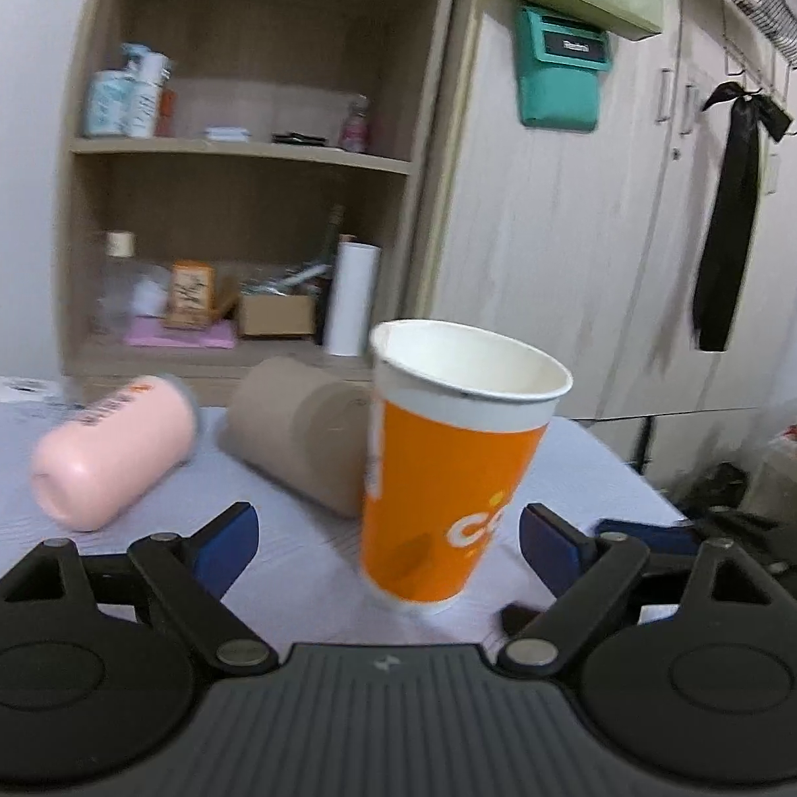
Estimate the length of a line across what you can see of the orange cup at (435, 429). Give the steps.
Physical size: about 13.6 cm
Edges: (361, 571), (487, 331)
Size in the image = sqrt((487 - 361)^2 + (571 - 331)^2) = 271 px
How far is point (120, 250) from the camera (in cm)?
67.0
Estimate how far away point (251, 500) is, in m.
0.298
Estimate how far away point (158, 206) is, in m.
0.777
